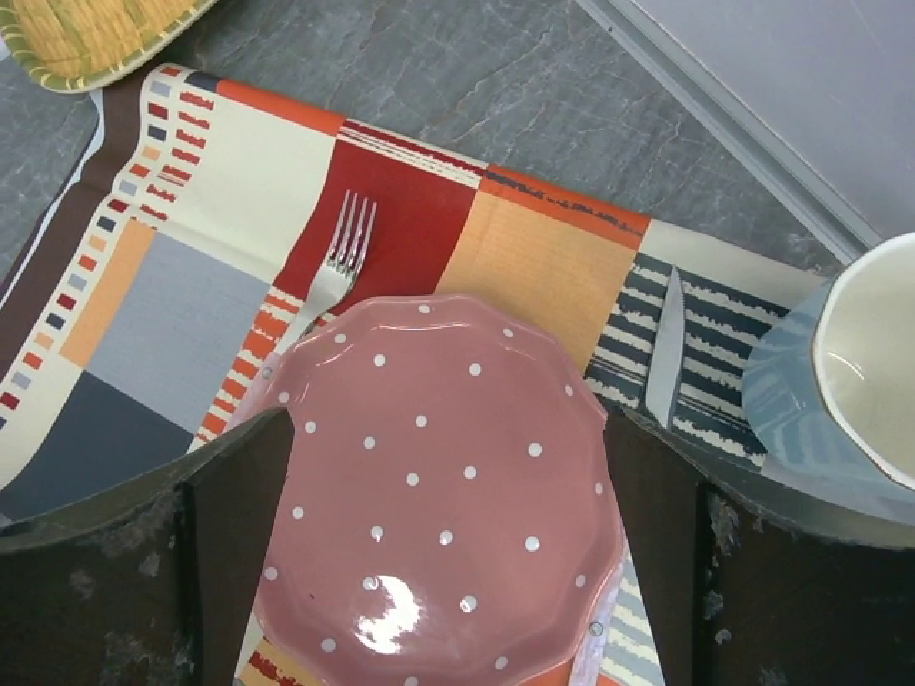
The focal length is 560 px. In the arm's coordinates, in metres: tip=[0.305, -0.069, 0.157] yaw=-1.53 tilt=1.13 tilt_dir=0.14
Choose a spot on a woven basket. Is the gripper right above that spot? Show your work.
Woven basket: pixel (75, 46)
Spot straight below the gripper: (505, 451)
Offset right in the picture ≈ -0.287 m
Offset up in the picture ≈ 0.280 m
Picture right, in the arm's axes = (cos(yaw), sin(yaw)) = (cos(-1.53), sin(-1.53)) = (0.041, -0.999)
Picture up, in the arm's axes = (-sin(yaw), cos(yaw)) = (0.999, 0.041)
Move = offset right × picture right + offset up × picture up = -0.287 × (0.041, -0.999) + 0.280 × (0.999, 0.041) = (0.268, 0.298) m
Target = tip + move = (0.305, -0.069) + (0.268, 0.298) = (0.573, 0.229) m
Distance to move = √(0.268² + 0.298²) = 0.401 m
Lined up (within 0.02 m)? 0.401 ≥ 0.02, so no
